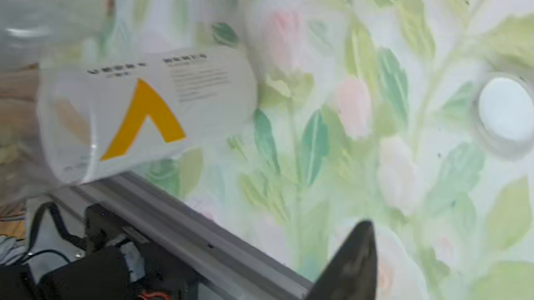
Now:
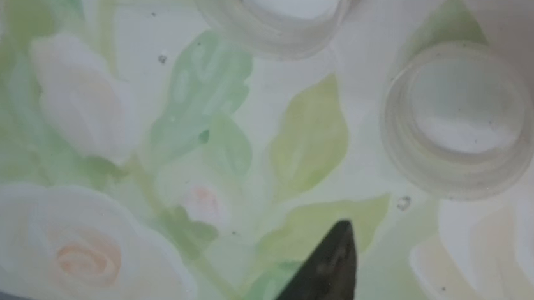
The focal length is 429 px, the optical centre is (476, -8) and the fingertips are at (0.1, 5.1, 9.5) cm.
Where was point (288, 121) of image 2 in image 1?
[499, 201]
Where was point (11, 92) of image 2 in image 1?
[365, 164]
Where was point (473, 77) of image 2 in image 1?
out of view
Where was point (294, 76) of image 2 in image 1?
[505, 173]
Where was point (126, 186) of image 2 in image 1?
[406, 229]
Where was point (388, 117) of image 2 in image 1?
out of view
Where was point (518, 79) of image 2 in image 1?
out of view
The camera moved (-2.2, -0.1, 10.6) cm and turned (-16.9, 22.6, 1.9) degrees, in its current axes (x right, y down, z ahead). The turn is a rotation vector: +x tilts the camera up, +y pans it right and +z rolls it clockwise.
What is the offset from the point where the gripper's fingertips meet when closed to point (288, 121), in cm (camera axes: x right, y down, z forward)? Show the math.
Match in image 1: (499, 201)
Lens distortion: small, but non-square pixels can throw off triangulation
Estimated depth ≈ 13.2 cm
Right of the camera ≈ -5.8 cm
Down from the camera ≈ 3.7 cm
Offset = (right, down, depth) − fingertips = (-5.8, 3.7, 13.2) − (0.1, 5.1, 9.5) = (-5.9, -1.4, 3.7) cm
Between the fingers? no
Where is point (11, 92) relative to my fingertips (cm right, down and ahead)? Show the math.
Match in image 1: (365, 164)
Lens distortion: small
Without the rotation = (365, 164) rotated by (16.9, -22.6, -1.9) degrees = (175, 54)
Disparity in x = 175 − 11 = 164 px
Pixels from centre = 175 − 476 = -301 px
Depth = (focal length × move right − pixels from centre × move ahead) ÷ disparity = (429 × (-2.2) − (-301) × 10.6) ÷ 164 = (-943.8 − (-3190.6)) ÷ 164 = 2246.8 ÷ 164 = 13.7 cm
Right of the camera ≈ -14.9 cm
Down from the camera ≈ 2.9 cm
Offset = (right, down, depth) − fingertips = (-14.9, 2.9, 13.7) − (0.1, 5.1, 9.5) = (-15.0, -2.2, 4.2) cm
Between the fingers? no
